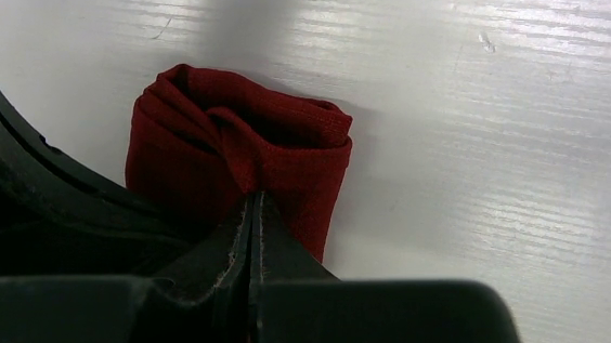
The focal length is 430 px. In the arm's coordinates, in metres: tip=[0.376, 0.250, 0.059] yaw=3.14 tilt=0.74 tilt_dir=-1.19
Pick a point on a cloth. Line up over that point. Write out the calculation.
Cloth: pixel (219, 137)
Spot straight below the gripper: (281, 182)
Error right in the image ≈ -0.017 m
Error up in the image ≈ 0.021 m
Image right, in the arm's axes = (cos(yaw), sin(yaw)) = (cos(3.14), sin(3.14)) = (-1.000, 0.002)
Image up, in the arm's axes = (-sin(yaw), cos(yaw)) = (-0.002, -1.000)
Move = error right × image right + error up × image up = -0.017 × (-1.000, 0.002) + 0.021 × (-0.002, -1.000) = (0.017, -0.021) m
Goal = tip + move = (0.376, 0.250) + (0.017, -0.021) = (0.393, 0.229) m
Distance to move = √(0.017² + (-0.021)²) = 0.027 m
Lined up already (within 0.02 m)? 0.027 ≥ 0.02, so no
